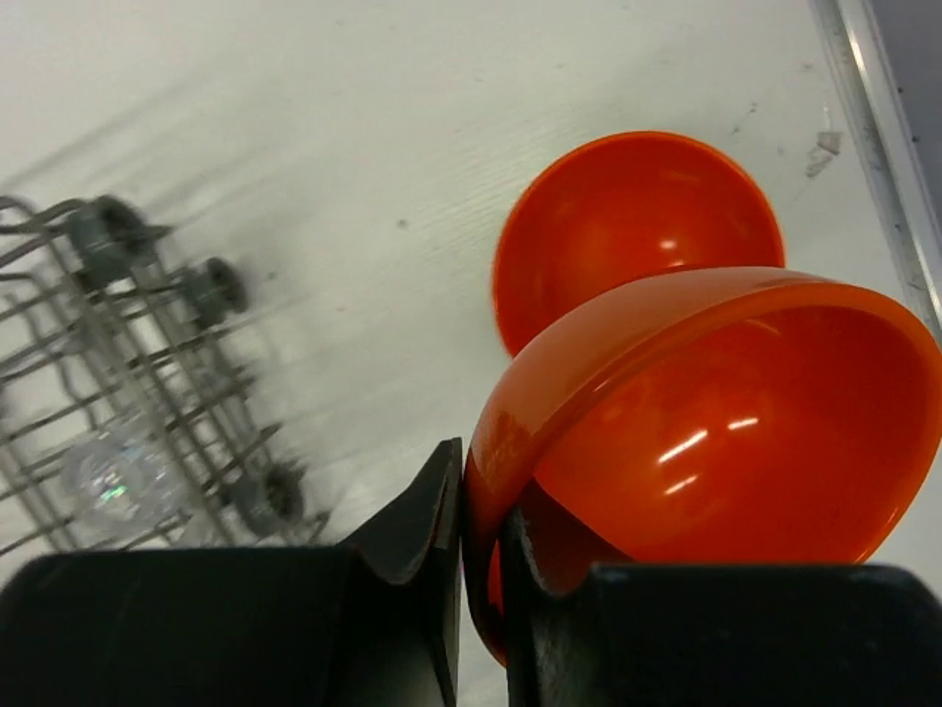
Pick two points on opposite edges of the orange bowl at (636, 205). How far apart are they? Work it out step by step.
Actual size ≈ 9.9 cm
Edge pixels: (493, 268), (752, 182)
Size in pixels = √((752 - 493)² + (268 - 182)²) = 273 px
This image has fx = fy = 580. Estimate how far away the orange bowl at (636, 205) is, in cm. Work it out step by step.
Depth = focal length · actual size / size in pixels = 580 · 9.9 / 273 = 21.0 cm
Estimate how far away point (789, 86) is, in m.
0.263
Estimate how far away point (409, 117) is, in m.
0.280
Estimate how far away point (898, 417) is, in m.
0.132
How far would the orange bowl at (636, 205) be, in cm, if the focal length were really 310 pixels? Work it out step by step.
Depth = focal length · actual size / size in pixels = 310 · 9.9 / 273 = 11.2 cm
